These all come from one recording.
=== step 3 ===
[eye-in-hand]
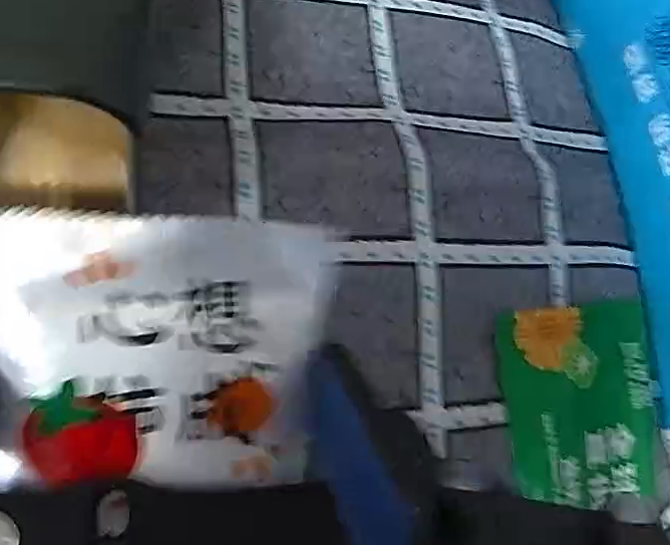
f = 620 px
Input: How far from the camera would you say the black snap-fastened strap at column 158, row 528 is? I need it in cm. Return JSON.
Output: {"estimate_cm": 10.9}
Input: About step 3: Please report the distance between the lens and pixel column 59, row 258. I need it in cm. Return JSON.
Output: {"estimate_cm": 9.7}
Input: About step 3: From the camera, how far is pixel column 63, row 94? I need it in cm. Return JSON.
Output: {"estimate_cm": 6.9}
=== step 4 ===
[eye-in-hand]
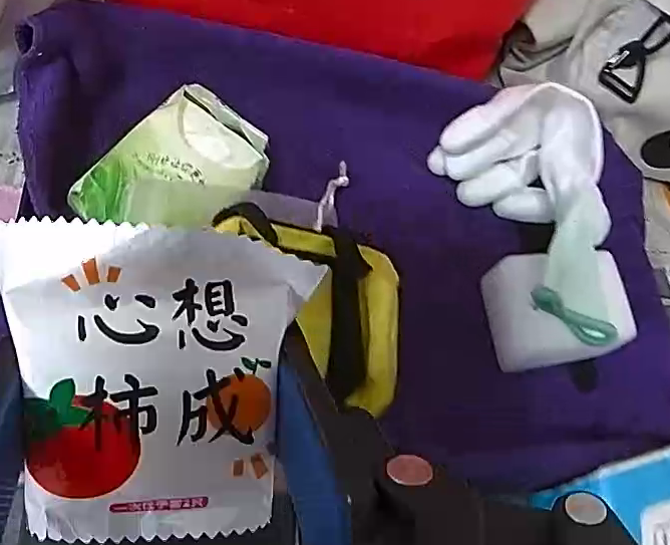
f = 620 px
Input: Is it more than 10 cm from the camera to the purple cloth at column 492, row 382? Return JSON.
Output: {"estimate": true}
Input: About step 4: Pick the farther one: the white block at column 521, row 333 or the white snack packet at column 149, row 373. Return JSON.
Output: {"estimate": "white block"}
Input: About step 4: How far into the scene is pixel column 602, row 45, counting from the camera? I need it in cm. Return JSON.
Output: {"estimate_cm": 35.0}
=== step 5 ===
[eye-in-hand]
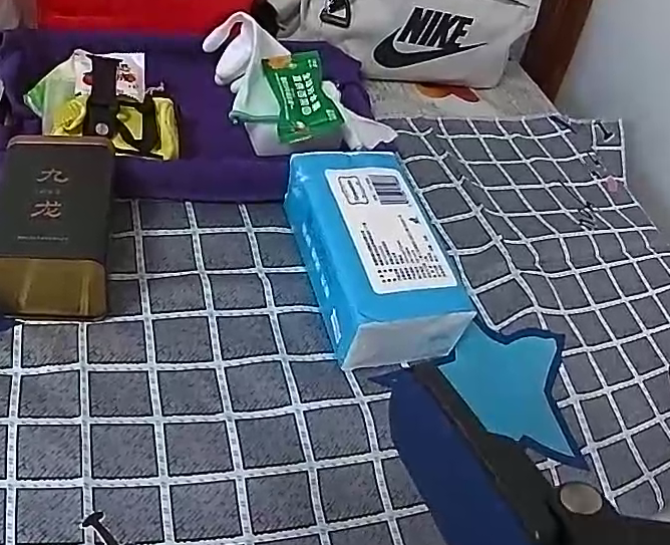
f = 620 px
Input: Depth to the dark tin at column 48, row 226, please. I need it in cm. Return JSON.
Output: {"estimate_cm": 34.3}
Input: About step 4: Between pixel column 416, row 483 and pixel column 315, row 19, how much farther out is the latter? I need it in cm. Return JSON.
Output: {"estimate_cm": 21.4}
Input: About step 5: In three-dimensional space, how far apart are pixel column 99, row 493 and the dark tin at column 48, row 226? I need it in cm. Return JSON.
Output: {"estimate_cm": 16.3}
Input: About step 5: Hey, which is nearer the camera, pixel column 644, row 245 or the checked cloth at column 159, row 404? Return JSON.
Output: {"estimate": "checked cloth at column 159, row 404"}
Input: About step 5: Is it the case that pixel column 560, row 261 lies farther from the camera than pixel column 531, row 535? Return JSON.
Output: {"estimate": true}
